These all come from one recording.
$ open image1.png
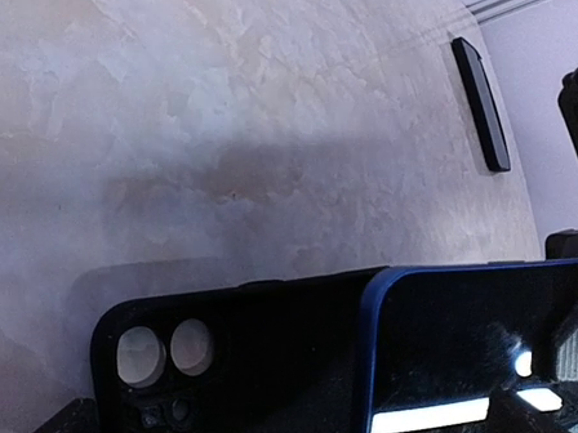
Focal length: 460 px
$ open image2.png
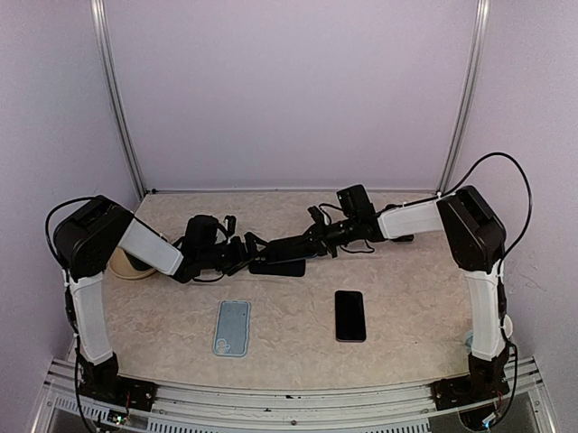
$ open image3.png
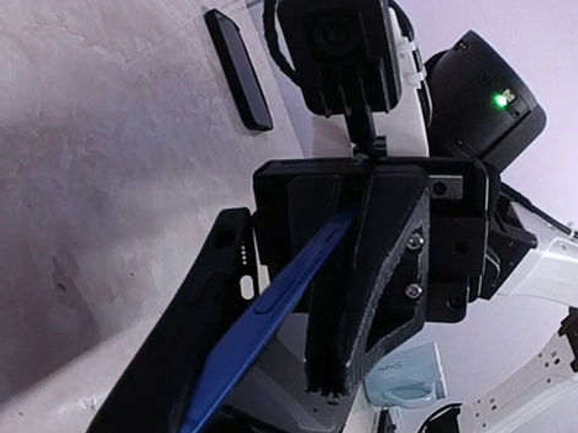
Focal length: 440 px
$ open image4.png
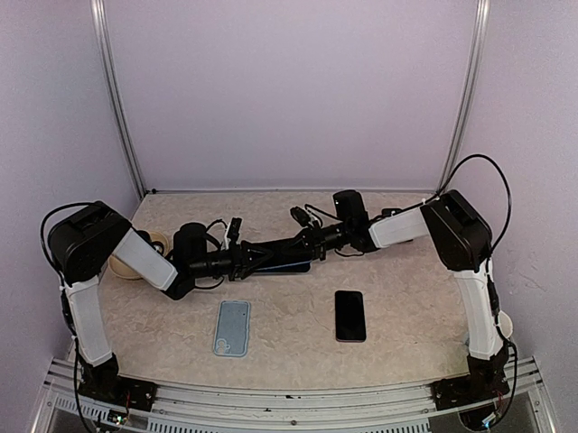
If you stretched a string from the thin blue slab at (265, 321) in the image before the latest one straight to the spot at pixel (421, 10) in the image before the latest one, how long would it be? About 75.2cm apart.
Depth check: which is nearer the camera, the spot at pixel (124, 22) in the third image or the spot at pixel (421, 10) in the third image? the spot at pixel (124, 22) in the third image
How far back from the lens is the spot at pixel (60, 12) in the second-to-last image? About 21.4cm.
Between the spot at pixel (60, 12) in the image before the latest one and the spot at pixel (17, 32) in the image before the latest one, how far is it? Somewhere around 4.7cm.
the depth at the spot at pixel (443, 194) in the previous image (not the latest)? Roughly 17.2cm.
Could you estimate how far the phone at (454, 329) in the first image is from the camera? I'd estimate 11.5cm.
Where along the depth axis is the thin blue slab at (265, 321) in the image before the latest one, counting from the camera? About 7.9cm.
